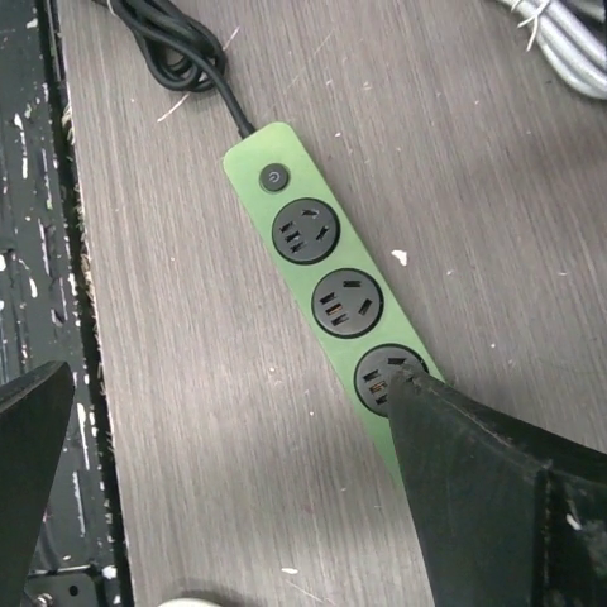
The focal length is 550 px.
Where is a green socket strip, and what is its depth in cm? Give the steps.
Pixel: (367, 338)
Opposite edges: (305, 317), (381, 274)
Size in the image = √((381 - 305)² + (317 - 274)²) = 87 px
Actual size ≈ 4.5 cm
Depth = focal length · actual size / size in the image = 550 · 4.5 / 87 = 28.4 cm
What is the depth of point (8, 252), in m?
0.376
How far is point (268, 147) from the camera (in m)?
0.305
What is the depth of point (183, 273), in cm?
34.0
